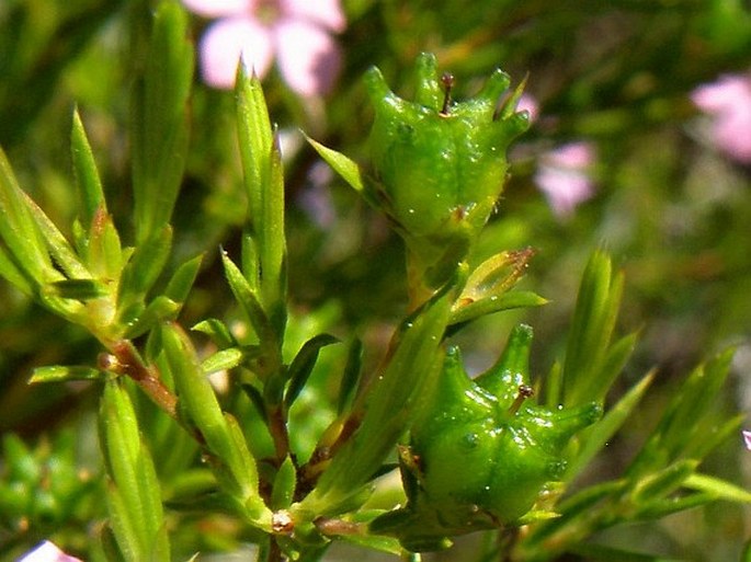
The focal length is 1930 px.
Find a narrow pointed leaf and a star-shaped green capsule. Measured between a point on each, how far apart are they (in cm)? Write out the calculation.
Narrow pointed leaf: at (387, 405), depth ≈ 9.5 cm
Star-shaped green capsule: at (440, 163), depth ≈ 9.5 cm
Difference in the image plane ≈ 1.2 cm
Depth difference = 9.5 − 9.5 = 0.0 cm
Total distance = √(difference in the image plane² + depth difference²) = √(1.2² + 0.0²) = 1.2 cm
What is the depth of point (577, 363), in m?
0.110
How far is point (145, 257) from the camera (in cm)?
10.2
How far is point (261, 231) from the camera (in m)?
0.101
